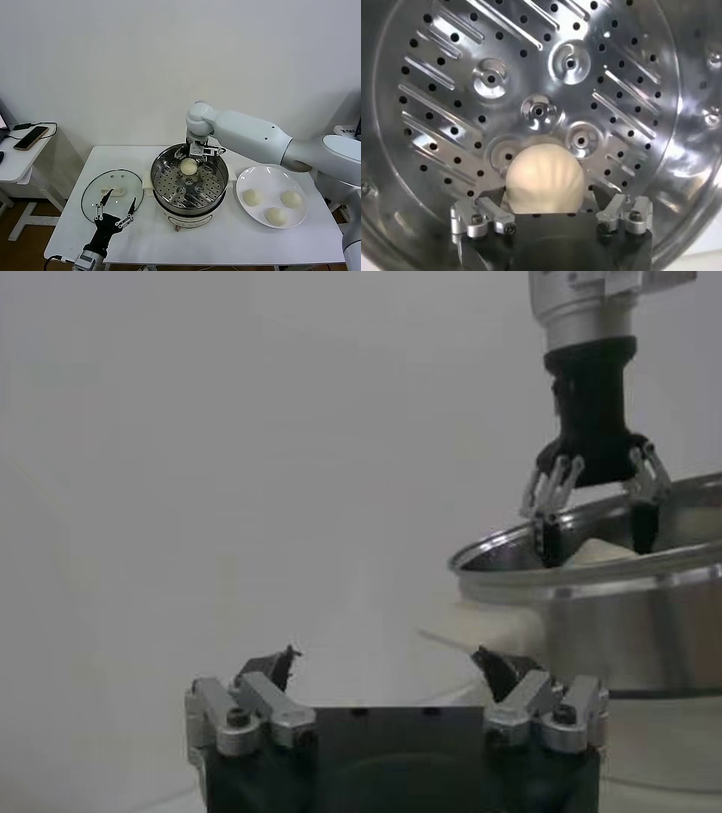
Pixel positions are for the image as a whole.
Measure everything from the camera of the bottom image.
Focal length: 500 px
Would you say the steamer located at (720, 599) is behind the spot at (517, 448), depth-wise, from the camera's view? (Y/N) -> N.
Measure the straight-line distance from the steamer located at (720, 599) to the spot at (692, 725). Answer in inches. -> 2.5 in.
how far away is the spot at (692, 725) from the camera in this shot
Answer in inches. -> 9.2 in.
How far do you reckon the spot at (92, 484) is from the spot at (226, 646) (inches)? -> 9.5 in.
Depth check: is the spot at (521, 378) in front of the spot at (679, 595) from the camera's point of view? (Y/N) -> N.
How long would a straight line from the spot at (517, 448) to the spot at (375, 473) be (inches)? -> 8.3 in.
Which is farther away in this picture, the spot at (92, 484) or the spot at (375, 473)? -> The spot at (375, 473).
